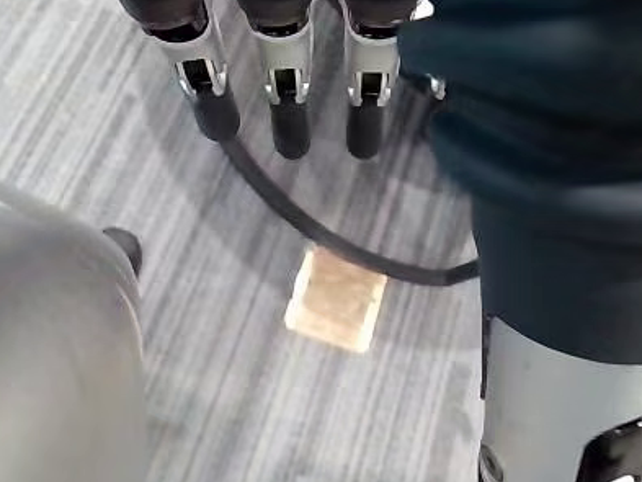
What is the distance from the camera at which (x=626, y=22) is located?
50 millimetres

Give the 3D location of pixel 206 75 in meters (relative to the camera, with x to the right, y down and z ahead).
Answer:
(-0.035, -0.050, 0.155)

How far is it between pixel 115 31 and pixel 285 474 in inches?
22.51

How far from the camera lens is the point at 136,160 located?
60.3 cm

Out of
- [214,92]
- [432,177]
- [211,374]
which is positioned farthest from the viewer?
[432,177]

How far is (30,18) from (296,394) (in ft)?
1.79

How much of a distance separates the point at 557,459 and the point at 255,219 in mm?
549

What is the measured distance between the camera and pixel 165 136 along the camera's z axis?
2.038 feet

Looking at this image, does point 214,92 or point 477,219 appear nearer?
point 477,219

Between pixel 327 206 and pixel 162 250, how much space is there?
0.21 meters

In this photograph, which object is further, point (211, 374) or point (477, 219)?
point (211, 374)

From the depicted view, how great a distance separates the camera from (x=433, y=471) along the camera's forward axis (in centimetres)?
59.1

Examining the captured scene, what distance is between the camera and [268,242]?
2.029 feet

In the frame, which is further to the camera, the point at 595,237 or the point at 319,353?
the point at 319,353

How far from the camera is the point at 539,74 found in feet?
0.18

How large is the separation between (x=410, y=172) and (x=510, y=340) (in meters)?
0.62

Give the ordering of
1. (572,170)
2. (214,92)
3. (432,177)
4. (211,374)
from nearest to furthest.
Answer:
(572,170), (214,92), (211,374), (432,177)

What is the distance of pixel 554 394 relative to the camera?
85 mm

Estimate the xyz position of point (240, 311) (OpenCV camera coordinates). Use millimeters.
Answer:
(-95, 84, 588)

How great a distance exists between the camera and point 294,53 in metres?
0.16

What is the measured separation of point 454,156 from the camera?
0.07 meters

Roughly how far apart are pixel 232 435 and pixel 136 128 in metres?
0.38

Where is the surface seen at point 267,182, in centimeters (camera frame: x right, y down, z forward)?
(-6.7, -7.3, 63.2)
